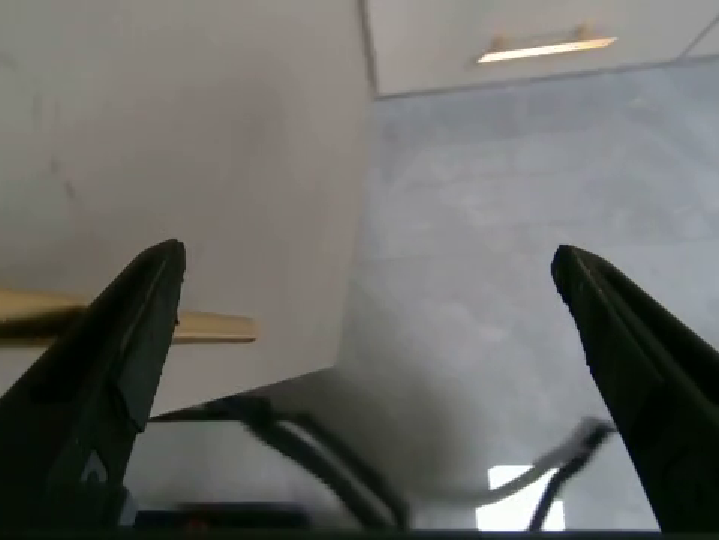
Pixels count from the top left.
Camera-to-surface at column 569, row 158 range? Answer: 809 millimetres
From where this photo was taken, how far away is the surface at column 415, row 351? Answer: 787 millimetres
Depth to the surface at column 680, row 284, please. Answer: 761 millimetres
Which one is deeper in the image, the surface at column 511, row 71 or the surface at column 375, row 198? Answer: the surface at column 375, row 198
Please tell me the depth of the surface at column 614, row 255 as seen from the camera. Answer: 781 millimetres
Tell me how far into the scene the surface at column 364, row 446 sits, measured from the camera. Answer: 776 millimetres
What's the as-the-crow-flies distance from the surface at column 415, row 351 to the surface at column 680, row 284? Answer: 412 millimetres
